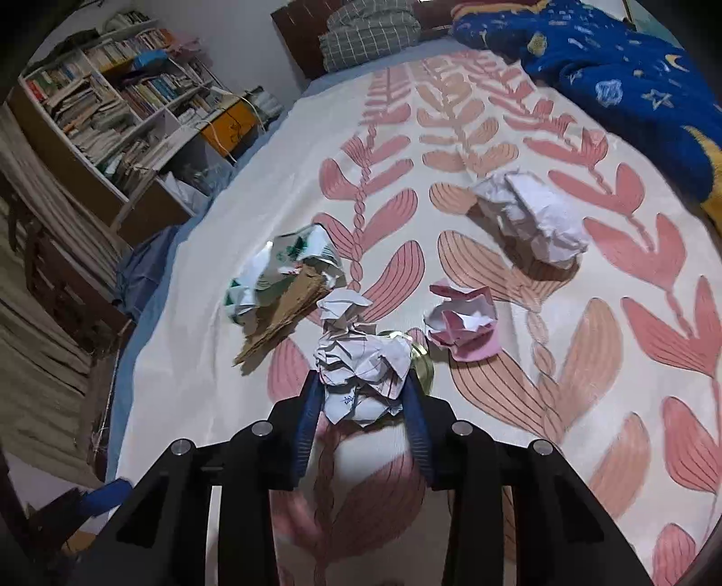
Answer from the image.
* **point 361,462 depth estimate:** 12.6 cm
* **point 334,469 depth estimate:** 12.7 cm
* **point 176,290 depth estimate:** 32.8 cm
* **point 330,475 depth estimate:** 12.5 cm
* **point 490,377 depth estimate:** 12.7 cm
